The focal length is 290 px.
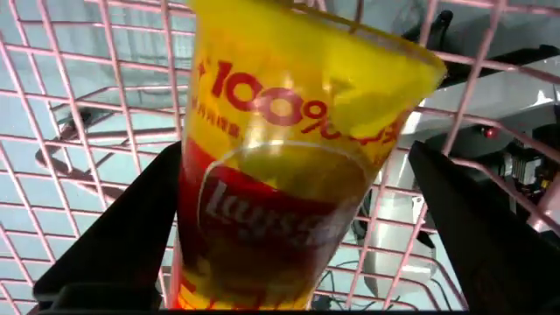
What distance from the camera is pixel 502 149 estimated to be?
0.578 meters

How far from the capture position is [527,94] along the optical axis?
521 mm

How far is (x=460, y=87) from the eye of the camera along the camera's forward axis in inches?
19.79

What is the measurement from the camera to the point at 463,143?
22.46 inches

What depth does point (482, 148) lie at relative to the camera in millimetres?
578

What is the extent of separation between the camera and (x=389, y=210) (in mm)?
618
